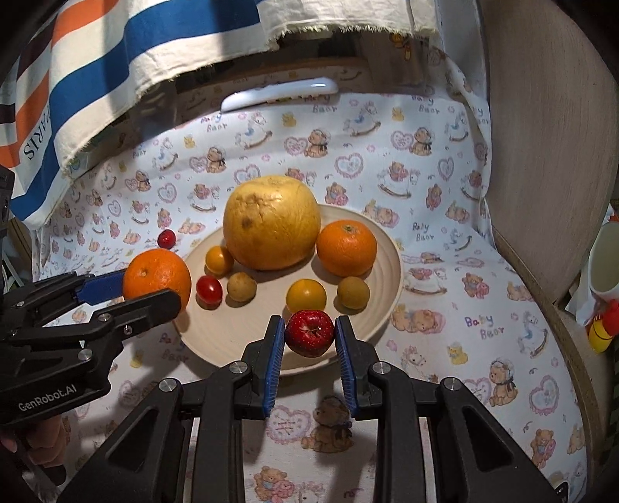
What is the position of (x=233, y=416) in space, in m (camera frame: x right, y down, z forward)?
(-0.023, 0.046, 0.057)

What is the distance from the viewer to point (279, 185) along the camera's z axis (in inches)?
7.14

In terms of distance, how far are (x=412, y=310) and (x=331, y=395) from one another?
9.6 cm

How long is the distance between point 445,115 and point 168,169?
1.228ft

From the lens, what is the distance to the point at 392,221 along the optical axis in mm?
278

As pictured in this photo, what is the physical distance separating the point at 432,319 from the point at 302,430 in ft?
0.419

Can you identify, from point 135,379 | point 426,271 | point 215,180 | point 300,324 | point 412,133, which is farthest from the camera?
point 215,180

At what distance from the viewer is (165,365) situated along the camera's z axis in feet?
0.491

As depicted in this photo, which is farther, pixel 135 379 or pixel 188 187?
pixel 188 187

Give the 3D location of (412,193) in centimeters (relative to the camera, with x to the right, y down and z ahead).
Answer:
(12.5, -8.1, 26.0)

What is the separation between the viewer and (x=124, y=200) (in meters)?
0.296

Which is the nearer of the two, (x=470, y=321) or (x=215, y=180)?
(x=470, y=321)

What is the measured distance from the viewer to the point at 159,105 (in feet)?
0.761

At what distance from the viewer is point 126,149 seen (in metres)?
0.250

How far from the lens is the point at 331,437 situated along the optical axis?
107 mm

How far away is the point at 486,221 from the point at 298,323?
0.292 m

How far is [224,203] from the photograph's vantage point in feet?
1.008

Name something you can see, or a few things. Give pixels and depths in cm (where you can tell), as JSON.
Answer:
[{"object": "striped hanging fabric", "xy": [97, 66]}, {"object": "smaller orange", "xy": [346, 248], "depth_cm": 17.6}, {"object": "yellow tomato", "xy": [306, 295], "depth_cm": 15.5}, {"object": "big yellow pomelo", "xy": [272, 221], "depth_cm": 17.0}, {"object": "red cherry tomato", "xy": [209, 289], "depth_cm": 17.9}, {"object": "small red apple", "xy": [310, 333], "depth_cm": 11.1}]
